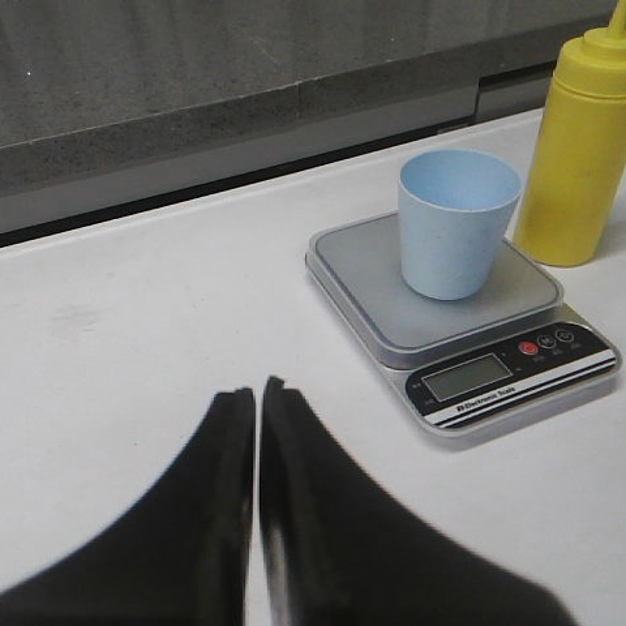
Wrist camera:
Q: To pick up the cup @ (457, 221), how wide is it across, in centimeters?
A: 6.6 centimeters
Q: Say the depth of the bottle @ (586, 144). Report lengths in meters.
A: 0.441 meters
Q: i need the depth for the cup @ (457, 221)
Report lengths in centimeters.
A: 38.7 centimeters
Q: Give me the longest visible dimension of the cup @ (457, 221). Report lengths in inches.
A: 4.0 inches
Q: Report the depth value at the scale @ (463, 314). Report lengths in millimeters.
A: 435 millimeters
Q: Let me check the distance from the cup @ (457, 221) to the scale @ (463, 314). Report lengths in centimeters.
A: 7.8 centimeters
